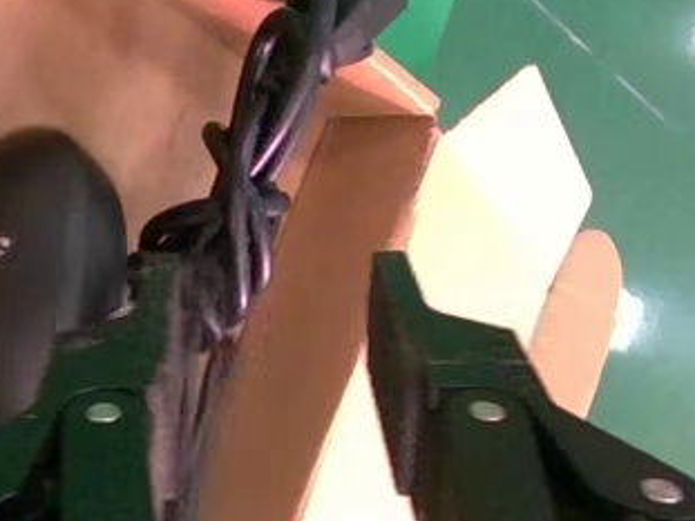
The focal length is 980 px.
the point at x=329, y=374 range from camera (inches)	13
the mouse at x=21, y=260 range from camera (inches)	10
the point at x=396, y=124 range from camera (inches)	14
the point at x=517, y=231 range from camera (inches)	17
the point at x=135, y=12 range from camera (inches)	12
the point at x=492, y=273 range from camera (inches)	17
